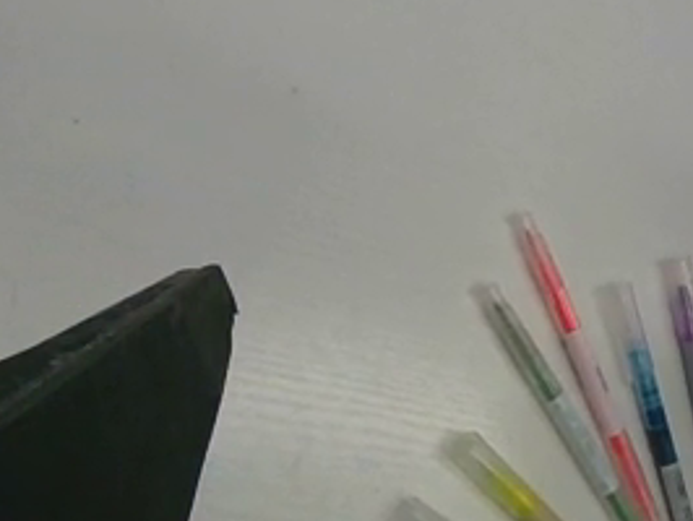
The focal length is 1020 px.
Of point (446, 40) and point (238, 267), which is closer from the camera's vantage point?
point (238, 267)

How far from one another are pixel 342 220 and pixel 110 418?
0.856ft

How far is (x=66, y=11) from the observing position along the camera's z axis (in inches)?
13.42

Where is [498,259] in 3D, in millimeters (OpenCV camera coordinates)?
(61, 0, 408)

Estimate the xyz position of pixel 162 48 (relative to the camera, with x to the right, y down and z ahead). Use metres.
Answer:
(-0.060, -0.072, 0.354)

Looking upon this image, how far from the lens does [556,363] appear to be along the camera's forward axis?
41.5 centimetres

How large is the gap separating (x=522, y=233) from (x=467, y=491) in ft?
0.342

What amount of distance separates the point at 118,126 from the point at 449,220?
12.8cm

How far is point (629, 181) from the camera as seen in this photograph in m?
0.447

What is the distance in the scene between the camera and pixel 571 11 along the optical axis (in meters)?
0.443

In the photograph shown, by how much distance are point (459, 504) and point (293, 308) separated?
9.8 cm

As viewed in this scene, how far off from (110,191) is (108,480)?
23.1 centimetres

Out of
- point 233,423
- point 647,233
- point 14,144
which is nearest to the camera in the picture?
point 14,144

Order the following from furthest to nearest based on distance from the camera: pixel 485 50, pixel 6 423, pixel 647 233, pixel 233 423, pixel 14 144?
1. pixel 647 233
2. pixel 485 50
3. pixel 233 423
4. pixel 14 144
5. pixel 6 423

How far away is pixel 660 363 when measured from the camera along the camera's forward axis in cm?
44.2

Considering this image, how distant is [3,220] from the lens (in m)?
0.326

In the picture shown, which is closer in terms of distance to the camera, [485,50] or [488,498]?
[488,498]

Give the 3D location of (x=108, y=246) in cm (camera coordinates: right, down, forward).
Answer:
(-7.3, -0.5, 33.9)

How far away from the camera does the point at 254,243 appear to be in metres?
0.361

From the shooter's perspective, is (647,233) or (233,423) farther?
(647,233)

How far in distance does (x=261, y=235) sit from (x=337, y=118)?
0.054 metres

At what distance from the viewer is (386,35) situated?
0.396 meters

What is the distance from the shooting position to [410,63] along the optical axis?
0.399 metres
